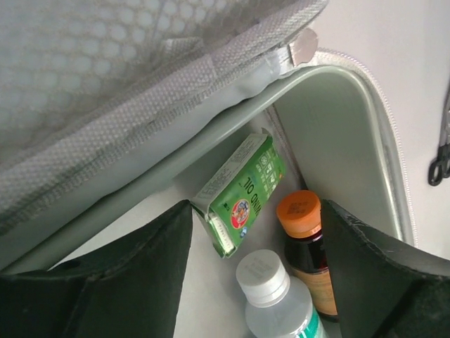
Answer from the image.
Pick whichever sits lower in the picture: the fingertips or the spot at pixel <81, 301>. The spot at pixel <81, 301> is lower in the picture.
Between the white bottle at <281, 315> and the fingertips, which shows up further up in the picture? In the picture, the fingertips appear further up.
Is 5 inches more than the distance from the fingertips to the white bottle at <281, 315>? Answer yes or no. yes
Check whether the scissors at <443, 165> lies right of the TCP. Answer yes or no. yes
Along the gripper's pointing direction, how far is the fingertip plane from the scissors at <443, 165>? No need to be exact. Around 6 inches forward.
